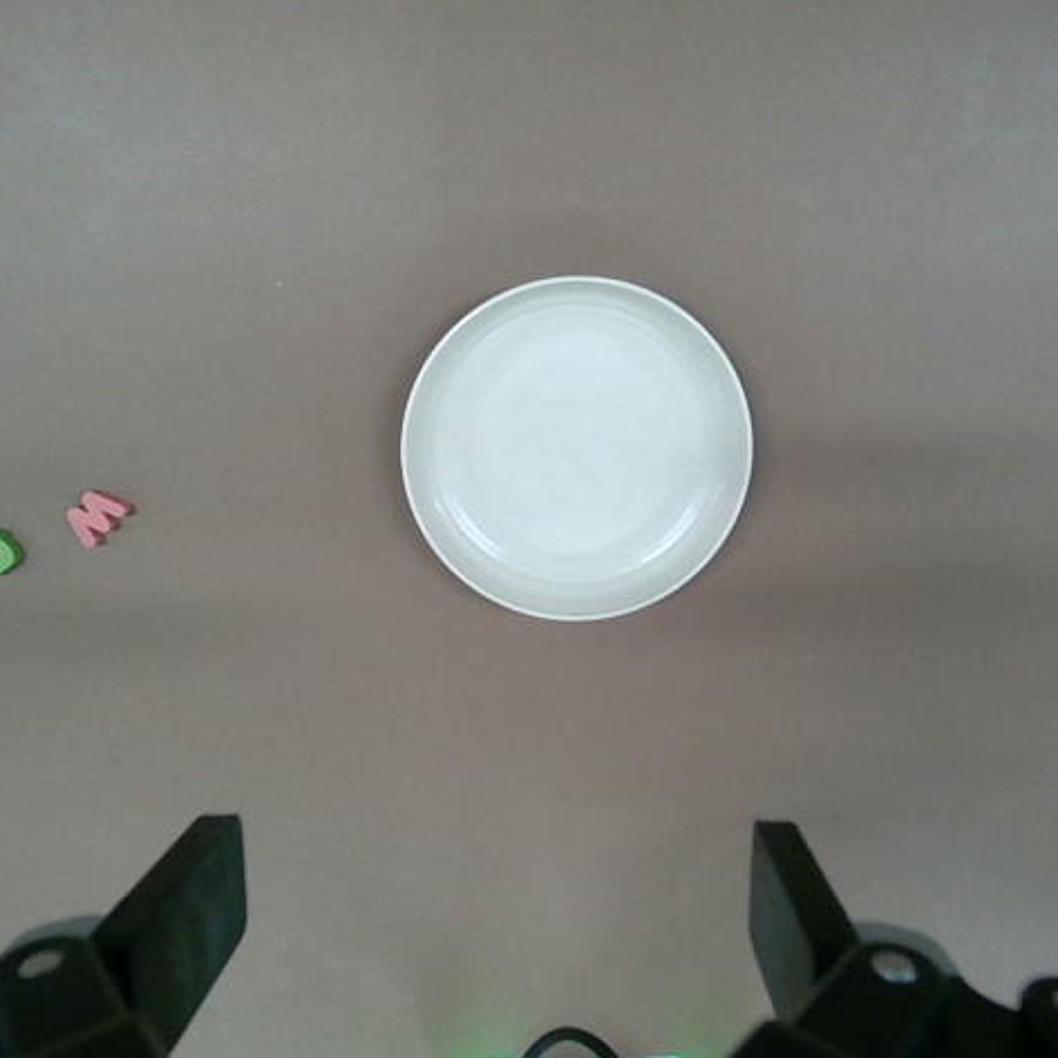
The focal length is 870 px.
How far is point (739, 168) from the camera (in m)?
0.468
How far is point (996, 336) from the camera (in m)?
0.496
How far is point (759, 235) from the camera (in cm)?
47.8
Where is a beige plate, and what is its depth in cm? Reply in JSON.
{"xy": [575, 446], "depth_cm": 50.6}
